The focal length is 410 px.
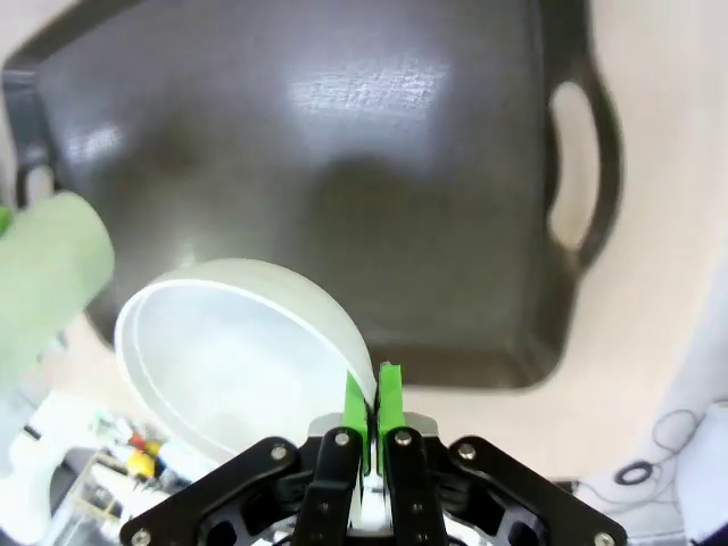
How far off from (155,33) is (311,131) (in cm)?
11.7

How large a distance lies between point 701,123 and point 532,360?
0.179 meters

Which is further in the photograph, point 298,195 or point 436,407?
point 436,407

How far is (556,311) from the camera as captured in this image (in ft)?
0.727

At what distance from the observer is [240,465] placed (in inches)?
3.78

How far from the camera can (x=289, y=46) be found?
18.4 cm

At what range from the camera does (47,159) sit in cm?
25.7

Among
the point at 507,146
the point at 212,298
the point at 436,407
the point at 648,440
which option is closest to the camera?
the point at 212,298

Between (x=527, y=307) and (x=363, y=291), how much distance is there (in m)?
0.104

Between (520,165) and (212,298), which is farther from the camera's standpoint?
(520,165)

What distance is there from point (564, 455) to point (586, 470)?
0.134 ft

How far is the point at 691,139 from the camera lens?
0.163 meters

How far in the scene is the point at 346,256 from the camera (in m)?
0.250

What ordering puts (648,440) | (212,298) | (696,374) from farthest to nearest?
(648,440) > (696,374) > (212,298)

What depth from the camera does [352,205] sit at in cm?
23.0

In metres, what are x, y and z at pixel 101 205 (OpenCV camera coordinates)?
(-0.204, -0.059, 0.271)

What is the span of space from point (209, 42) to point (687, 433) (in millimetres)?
2189

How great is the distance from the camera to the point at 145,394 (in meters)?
0.156

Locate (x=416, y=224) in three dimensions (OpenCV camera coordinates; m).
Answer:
(0.029, -0.032, 0.228)

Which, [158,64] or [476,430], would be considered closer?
[158,64]

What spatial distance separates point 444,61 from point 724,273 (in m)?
1.453

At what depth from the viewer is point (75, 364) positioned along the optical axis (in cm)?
44.1

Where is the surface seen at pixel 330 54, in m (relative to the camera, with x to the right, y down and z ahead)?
(-0.017, -0.112, 0.183)
